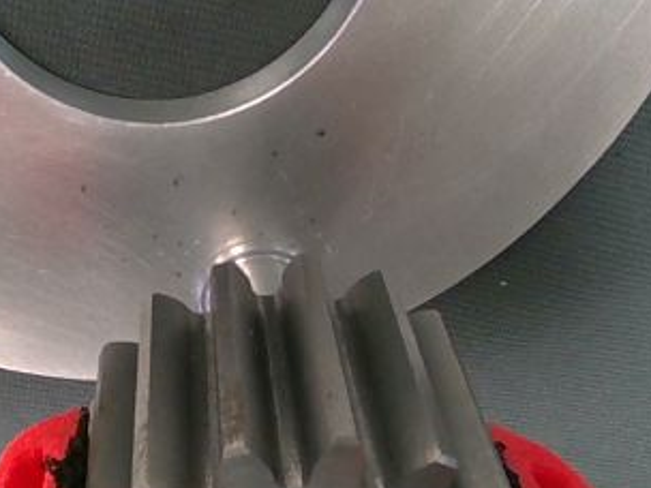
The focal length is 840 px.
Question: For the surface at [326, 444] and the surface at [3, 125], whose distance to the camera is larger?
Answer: the surface at [3, 125]

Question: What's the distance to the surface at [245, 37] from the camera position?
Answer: 106 millimeters

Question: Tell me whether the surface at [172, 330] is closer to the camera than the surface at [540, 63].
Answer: yes

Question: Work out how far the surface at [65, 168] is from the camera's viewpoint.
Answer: 104 millimeters

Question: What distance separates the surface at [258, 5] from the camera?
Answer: 104 millimeters

